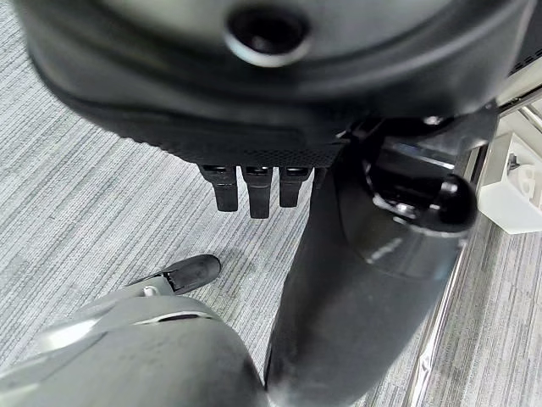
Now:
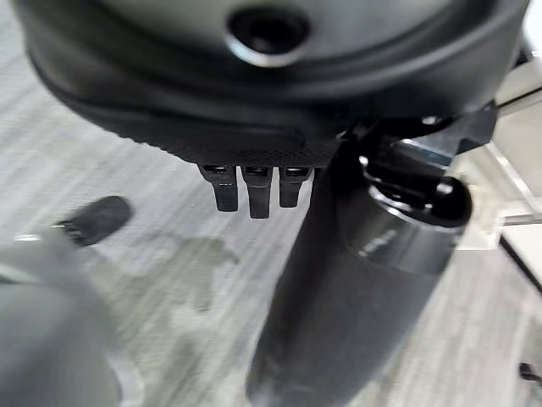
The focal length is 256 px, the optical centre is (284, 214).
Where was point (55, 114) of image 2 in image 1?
[139, 158]
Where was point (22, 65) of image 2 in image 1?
hidden
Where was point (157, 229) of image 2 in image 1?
[232, 245]
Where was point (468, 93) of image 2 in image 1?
on the gripper
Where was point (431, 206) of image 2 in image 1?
on the gripper
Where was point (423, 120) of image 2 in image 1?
on the gripper
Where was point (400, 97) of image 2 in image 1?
on the gripper
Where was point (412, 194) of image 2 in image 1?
on the gripper
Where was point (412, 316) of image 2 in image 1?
on the gripper
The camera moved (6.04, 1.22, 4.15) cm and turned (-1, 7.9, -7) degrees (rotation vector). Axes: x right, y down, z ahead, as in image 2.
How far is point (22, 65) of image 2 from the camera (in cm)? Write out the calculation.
Match in image 1: hidden, so can't triangulate
Estimated depth ≈ 51.9 cm
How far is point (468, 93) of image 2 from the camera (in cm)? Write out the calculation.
Match in image 1: it moves with the camera, so can't triangulate
Estimated depth ≈ 5.3 cm
